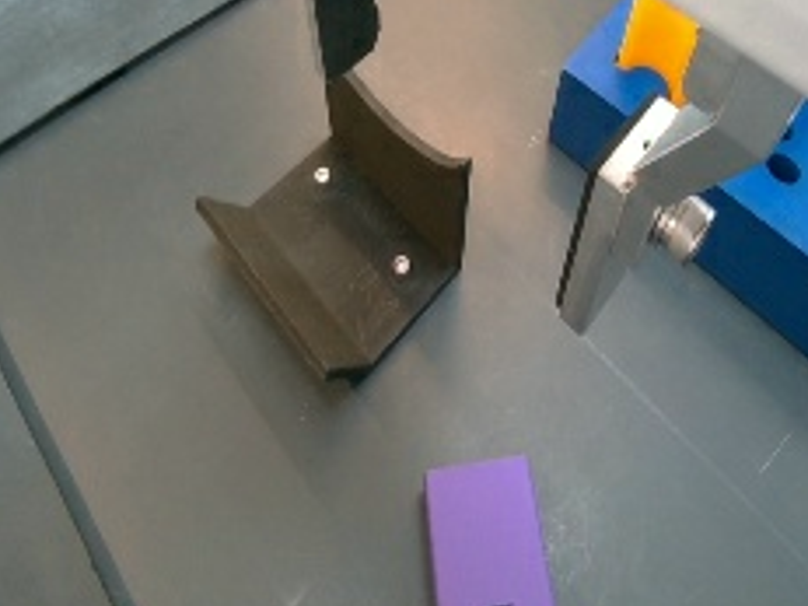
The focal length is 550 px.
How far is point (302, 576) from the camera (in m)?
0.264
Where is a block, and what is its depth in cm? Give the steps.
Location: (487, 558)
Edges: (439, 600), (545, 582)
Size in the image = √((545 - 439)² + (600 - 582)²) = 108 px
Real size ≈ 4.9 cm
Depth = focal length · real size / size in the image = 550 · 4.9 / 108 = 25.0 cm
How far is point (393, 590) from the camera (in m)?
0.261
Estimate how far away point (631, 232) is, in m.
0.114
